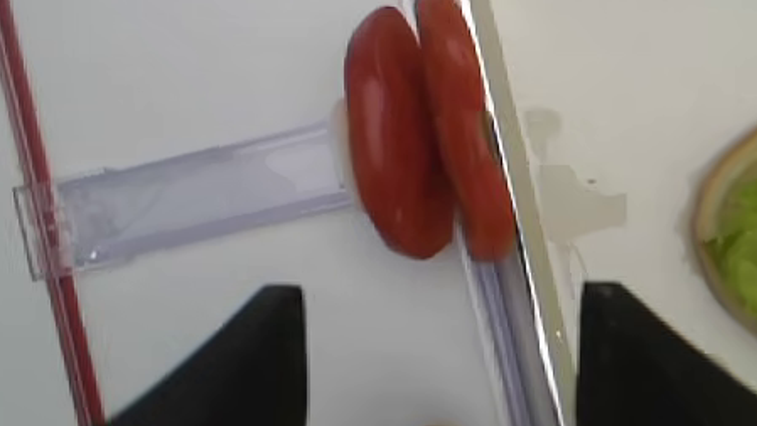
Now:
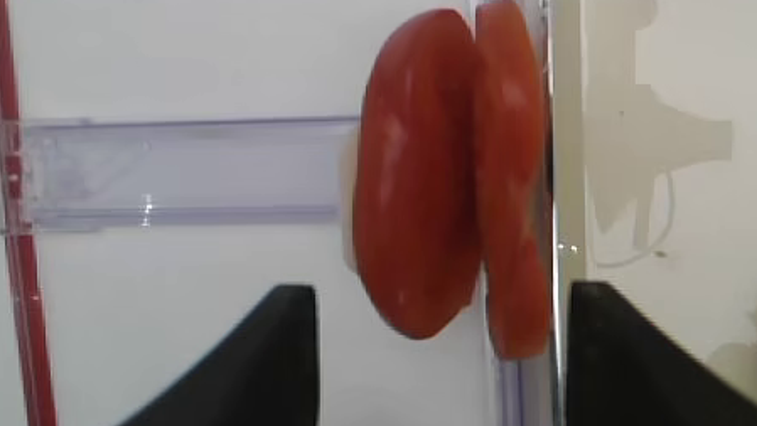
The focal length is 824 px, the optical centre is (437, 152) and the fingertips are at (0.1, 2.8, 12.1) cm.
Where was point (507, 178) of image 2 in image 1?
[461, 111]
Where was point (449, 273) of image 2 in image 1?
[430, 213]
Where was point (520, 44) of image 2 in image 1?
[453, 12]
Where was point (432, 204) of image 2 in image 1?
[408, 144]
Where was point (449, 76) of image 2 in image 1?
[403, 57]
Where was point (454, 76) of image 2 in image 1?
[406, 59]
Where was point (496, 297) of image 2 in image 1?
[469, 209]
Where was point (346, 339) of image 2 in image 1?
[353, 305]
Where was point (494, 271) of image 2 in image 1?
[465, 185]
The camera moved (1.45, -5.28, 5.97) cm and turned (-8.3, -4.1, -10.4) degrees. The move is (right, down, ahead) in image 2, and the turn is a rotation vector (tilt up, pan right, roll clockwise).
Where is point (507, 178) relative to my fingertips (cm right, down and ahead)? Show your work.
Match in image 1: (461, 111)
Lens distortion: small
Corrected for the turn = (461, 111) rotated by (8.3, 4.1, 10.4) degrees = (539, 0)
Shift in y = 0 - 178 = -178 px
Pixels from centre = 0 - 152 = -152 px
Depth = (focal length * move down - pixels from centre * move ahead) / shift = (824 * (-5.28) - (-152) * 5.97) / (-178) = (-4350.72 - (-907.44)) / (-178) = -3443.28 / (-178) = 19.3 cm
Right of the camera = (x - centre x) * depth / focal length = (507 - 437) * 19.3 / 824 = 1.6 cm
Down from the camera = (y - centre y) * depth / focal length = (178 - 152) * 19.3 / 824 = 0.6 cm
Offset = (right, down, depth) - fingertips = (1.6, 0.6, 19.3) - (0.1, 2.8, 12.1) = (1.5, -2.2, 7.2) cm
If I closed now, would that point be between the fingertips? no
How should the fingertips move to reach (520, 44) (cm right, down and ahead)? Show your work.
Match in image 1: (453, 12)
Lens distortion: small
Corrected for the turn = (453, 12) rotated by (8.3, 4.1, 10.4) degrees = (551, -104)
Shift in y = -104 - 44 = -148 px
Pixels from centre = -104 - 152 = -256 px
Depth = (focal length * move down - pixels from centre * move ahead) / shift = (824 * (-5.28) - (-256) * 5.97) / (-148) = (-4350.72 - (-1528.32)) / (-148) = -2822.4 / (-148) = 19.1 cm
Right of the camera = (x - centre x) * depth / focal length = (520 - 437) * 19.1 / 824 = 1.9 cm
Down from the camera = (y - centre y) * depth / focal length = (44 - 152) * 19.1 / 824 = -2.5 cm
Offset = (right, down, depth) - fingertips = (1.9, -2.5, 19.1) - (0.1, 2.8, 12.1) = (1.8, -5.3, 7.0) cm
If I closed now, would that point be between the fingertips? no
